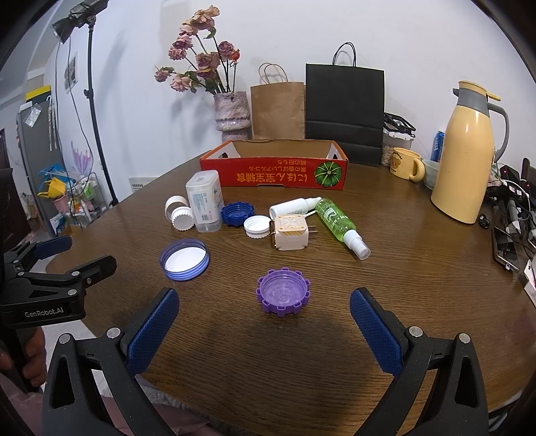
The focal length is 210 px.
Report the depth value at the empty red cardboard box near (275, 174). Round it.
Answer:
42 cm
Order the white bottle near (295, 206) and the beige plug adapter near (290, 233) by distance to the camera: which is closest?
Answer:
the beige plug adapter
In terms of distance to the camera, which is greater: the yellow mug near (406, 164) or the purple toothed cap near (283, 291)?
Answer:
the yellow mug
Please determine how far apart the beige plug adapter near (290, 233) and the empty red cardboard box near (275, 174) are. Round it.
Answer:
21 cm
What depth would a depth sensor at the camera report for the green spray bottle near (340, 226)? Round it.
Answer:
27 cm
